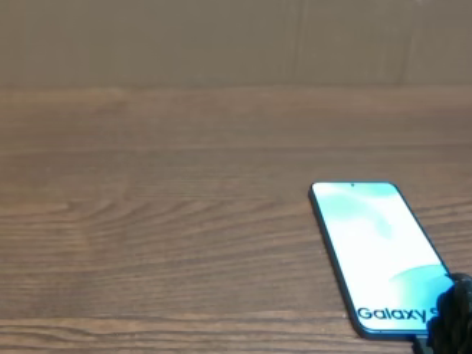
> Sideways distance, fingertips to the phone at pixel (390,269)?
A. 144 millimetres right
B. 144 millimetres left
A.
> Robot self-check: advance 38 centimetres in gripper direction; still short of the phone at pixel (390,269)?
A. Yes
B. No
B.
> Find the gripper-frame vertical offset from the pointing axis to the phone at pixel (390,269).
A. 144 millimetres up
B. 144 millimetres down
B.
